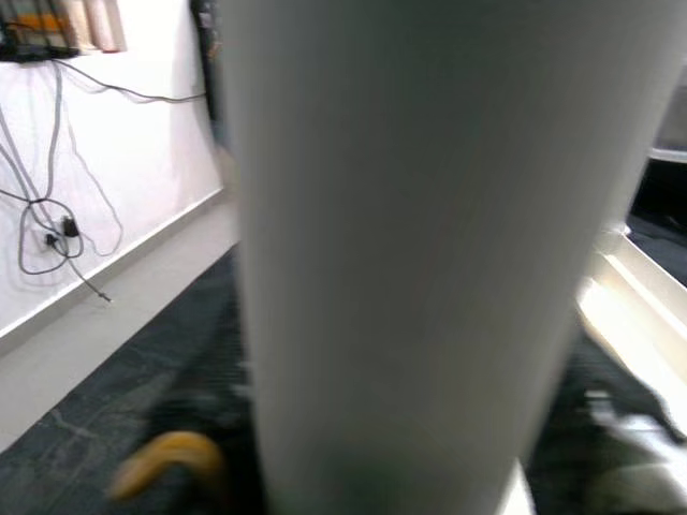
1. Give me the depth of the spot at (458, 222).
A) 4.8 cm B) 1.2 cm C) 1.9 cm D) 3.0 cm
A) 4.8 cm
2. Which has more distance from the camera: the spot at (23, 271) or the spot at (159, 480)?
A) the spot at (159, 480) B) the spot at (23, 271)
B) the spot at (23, 271)
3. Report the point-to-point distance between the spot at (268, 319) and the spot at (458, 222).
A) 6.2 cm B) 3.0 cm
B) 3.0 cm
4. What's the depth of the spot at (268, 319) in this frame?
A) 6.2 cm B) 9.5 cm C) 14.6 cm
A) 6.2 cm
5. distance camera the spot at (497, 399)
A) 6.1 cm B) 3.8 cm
A) 6.1 cm
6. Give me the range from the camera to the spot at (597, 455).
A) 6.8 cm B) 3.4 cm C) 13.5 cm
A) 6.8 cm
